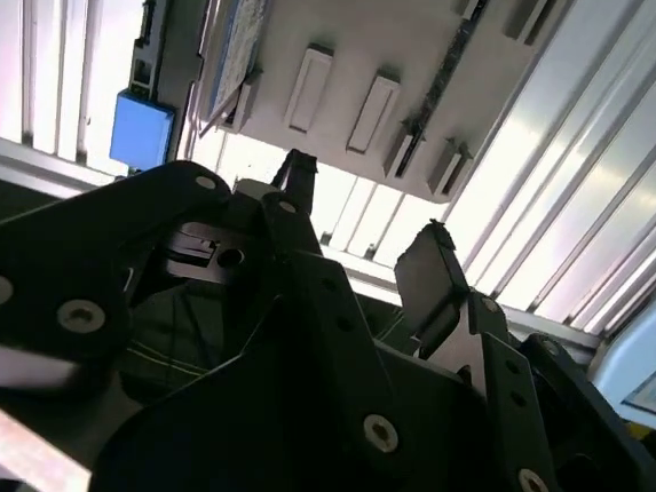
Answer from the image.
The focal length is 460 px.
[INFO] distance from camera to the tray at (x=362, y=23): 11.1 inches
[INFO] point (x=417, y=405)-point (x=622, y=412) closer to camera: Point (x=417, y=405)
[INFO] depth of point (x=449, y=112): 12.2 inches
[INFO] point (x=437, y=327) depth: 4.9 inches
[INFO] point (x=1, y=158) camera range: 13.9 inches
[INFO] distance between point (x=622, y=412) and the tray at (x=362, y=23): 16.6 inches
